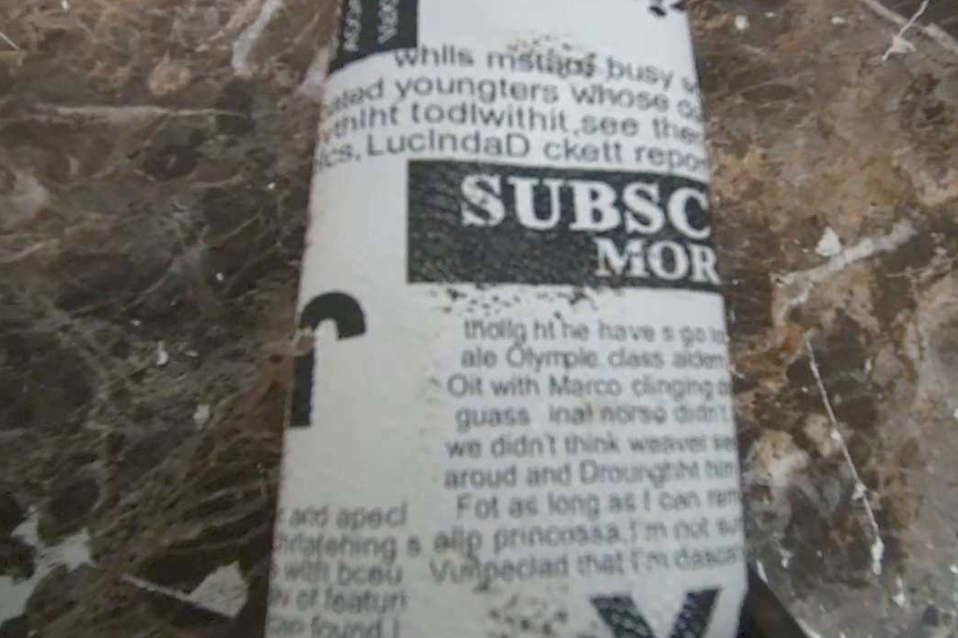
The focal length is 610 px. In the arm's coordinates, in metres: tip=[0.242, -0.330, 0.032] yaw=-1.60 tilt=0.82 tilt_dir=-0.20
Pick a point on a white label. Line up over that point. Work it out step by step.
White label: at (509, 563)
Spot straight below the gripper: (506, 595)
Gap right in the image ≈ -0.005 m
Gap up in the image ≈ 0.008 m
Image right, in the arm's axes = (cos(yaw), sin(yaw)) = (cos(-1.60), sin(-1.60)) = (-0.029, -1.000)
Image up, in the arm's axes = (-sin(yaw), cos(yaw)) = (1.000, -0.029)
Move = gap right × image right + gap up × image up = -0.005 × (-0.029, -1.000) + 0.008 × (1.000, -0.029) = (0.008, 0.005) m
New position = tip + move = (0.242, -0.330) + (0.008, 0.005) = (0.250, -0.325) m
Distance to move = √(0.008² + 0.005²) = 0.009 m
Already lined up (within 0.02 m)? 0.009 < 0.02, so yes
